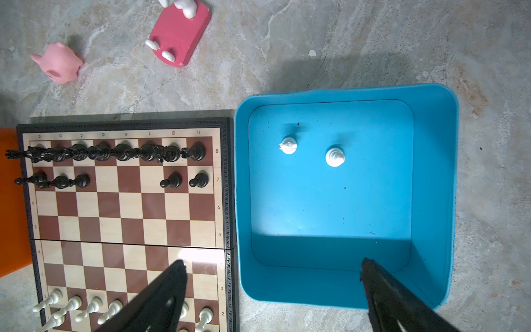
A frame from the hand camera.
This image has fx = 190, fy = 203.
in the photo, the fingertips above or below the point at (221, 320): Above.
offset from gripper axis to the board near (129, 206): 178 mm to the left, 63 mm down.
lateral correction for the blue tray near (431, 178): Right.
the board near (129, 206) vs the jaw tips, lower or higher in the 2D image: Higher.
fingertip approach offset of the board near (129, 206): 127 mm.
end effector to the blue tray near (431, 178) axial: 90 mm.
